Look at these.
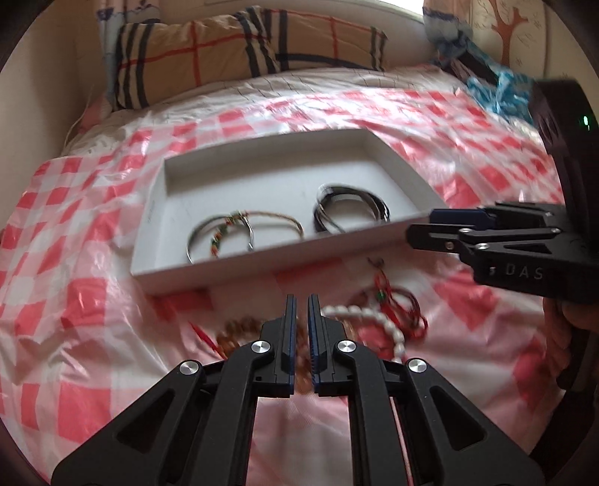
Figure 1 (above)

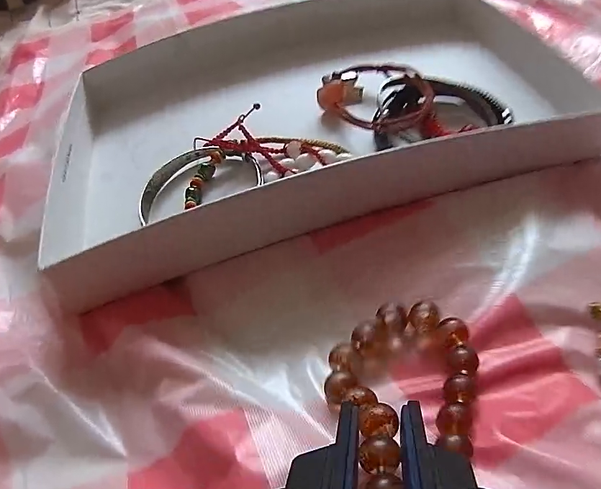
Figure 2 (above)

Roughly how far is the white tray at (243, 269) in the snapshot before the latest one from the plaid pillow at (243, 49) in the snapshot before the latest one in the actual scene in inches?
33.7 inches.

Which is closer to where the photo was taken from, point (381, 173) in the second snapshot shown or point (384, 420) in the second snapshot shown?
Point (384, 420) in the second snapshot shown.

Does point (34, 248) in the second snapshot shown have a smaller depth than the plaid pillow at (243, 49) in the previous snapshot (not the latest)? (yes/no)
Yes.

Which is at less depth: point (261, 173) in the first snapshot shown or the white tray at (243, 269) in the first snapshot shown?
The white tray at (243, 269) in the first snapshot shown.

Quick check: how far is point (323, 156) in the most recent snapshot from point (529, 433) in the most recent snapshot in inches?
6.0 inches.

